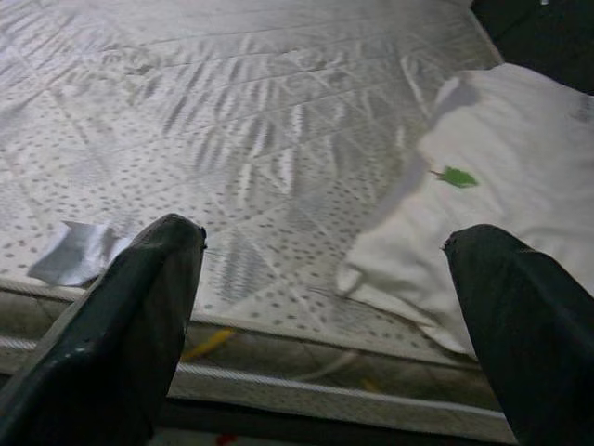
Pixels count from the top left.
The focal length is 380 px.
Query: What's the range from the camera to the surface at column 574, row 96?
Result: roughly 63.4 cm
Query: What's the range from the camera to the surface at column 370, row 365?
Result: roughly 44.4 cm
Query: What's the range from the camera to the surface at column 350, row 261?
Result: roughly 47.4 cm
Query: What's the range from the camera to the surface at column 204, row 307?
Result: roughly 43.4 cm
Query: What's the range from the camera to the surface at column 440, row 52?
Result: roughly 106.3 cm
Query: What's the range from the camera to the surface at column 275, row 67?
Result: roughly 82.2 cm
